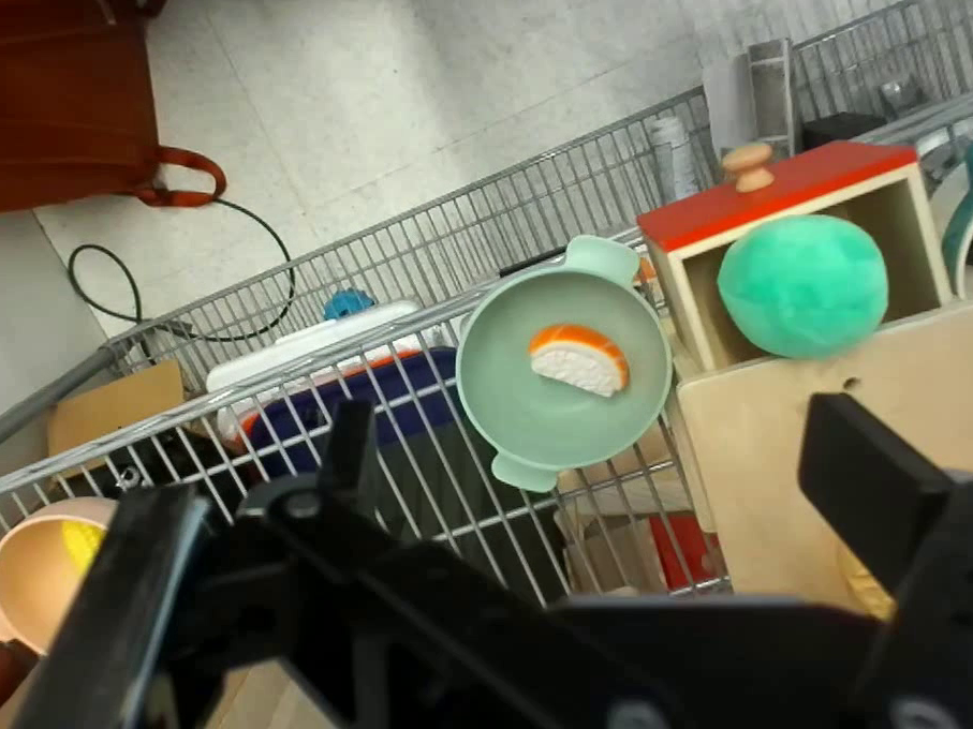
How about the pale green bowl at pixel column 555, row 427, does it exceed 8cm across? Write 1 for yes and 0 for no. 1
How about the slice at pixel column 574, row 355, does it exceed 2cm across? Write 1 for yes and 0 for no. 1
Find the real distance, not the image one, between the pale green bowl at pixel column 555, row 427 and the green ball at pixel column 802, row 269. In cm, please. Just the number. 19.8
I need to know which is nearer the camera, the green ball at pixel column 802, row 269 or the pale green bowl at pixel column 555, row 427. green ball
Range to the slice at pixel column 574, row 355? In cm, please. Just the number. 45.1
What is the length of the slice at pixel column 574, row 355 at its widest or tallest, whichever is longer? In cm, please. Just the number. 5.8
